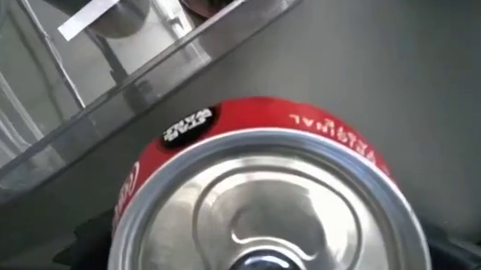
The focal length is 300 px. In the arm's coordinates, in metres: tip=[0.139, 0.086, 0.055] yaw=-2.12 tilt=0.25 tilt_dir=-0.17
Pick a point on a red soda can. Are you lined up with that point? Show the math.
Red soda can: pixel (270, 222)
Going straight down, the gripper lands at: (250, 200)
Offset right in the image ≈ 0.004 m
Offset up in the image ≈ 0.008 m, after correcting for the viewing angle (in raw pixels, the point is below the landing spot)
Image right, in the arm's axes = (cos(yaw), sin(yaw)) = (cos(-2.12), sin(-2.12)) = (-0.522, -0.853)
Image up, in the arm's axes = (-sin(yaw), cos(yaw)) = (0.853, -0.522)
Move = offset right · image right + offset up · image up = 0.004 · (-0.522, -0.853) + 0.008 · (0.853, -0.522) = (0.005, -0.008) m
Goal = tip + move = (0.139, 0.086) + (0.005, -0.008) = (0.144, 0.078) m
Distance to move = √(0.005² + (-0.008)²) = 0.009 m
Lined up (within 0.02 m)? 0.009 < 0.02, so yes
